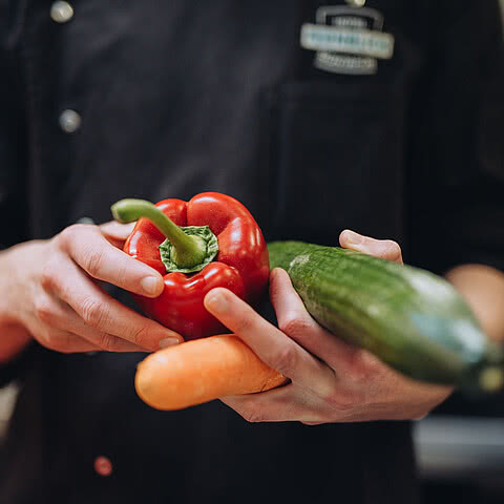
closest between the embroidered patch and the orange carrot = The orange carrot.
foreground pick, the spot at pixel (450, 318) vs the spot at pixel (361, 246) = The spot at pixel (450, 318).
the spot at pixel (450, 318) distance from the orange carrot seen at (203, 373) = 14.3 cm.
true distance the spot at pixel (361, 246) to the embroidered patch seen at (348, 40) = 24.2 cm.
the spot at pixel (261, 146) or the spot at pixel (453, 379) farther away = The spot at pixel (261, 146).
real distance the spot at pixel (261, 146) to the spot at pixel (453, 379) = 33.8 cm.
